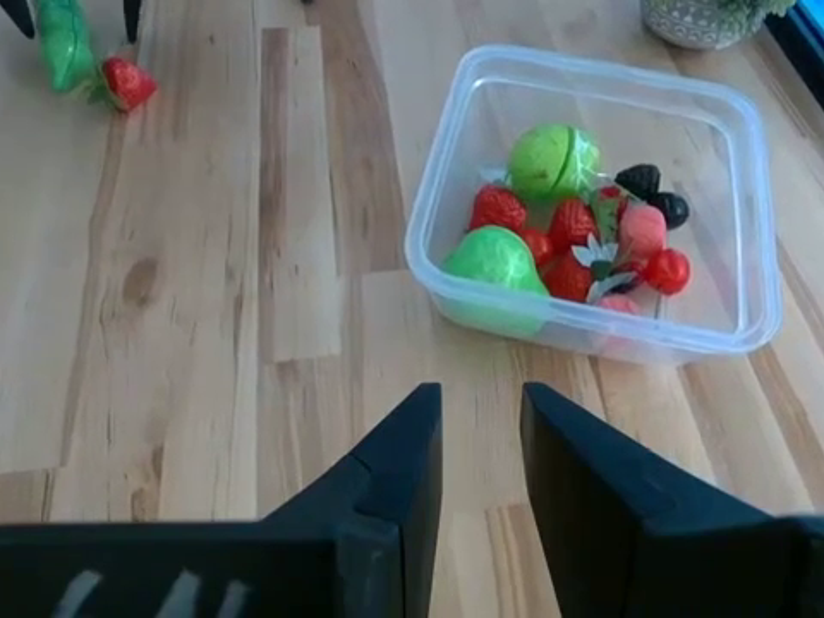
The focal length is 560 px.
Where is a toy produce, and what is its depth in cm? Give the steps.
Position in the image: (553, 165)
Edge pixels: (508, 163), (599, 163)
Size in pixels = 599 - 508 = 91 px
Physical size ≈ 5.2 cm
Distance from the camera = focal length * physical size / size in pixels = 560 * 5.2 / 91 = 32.0 cm
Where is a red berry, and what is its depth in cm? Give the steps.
Position in the image: (668, 266)
Edge pixels: (649, 259), (688, 282)
Size in pixels = sqrt((688 - 649)^2 + (282 - 259)^2) = 45 px
Physical size ≈ 2.4 cm
Distance from the camera = focal length * physical size / size in pixels = 560 * 2.4 / 45 = 29.9 cm
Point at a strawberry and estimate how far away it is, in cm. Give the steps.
Position in the image: (496, 206)
Edge pixels: (473, 207), (525, 209)
Size in pixels = sqrt((525 - 473)^2 + (209 - 207)^2) = 52 px
Physical size ≈ 2.9 cm
Distance from the camera = focal length * physical size / size in pixels = 560 * 2.9 / 52 = 31.2 cm
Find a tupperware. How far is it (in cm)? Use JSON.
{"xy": [541, 84], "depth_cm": 33.8}
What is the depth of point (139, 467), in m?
0.257
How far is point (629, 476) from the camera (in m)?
0.069
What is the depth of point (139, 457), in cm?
25.9
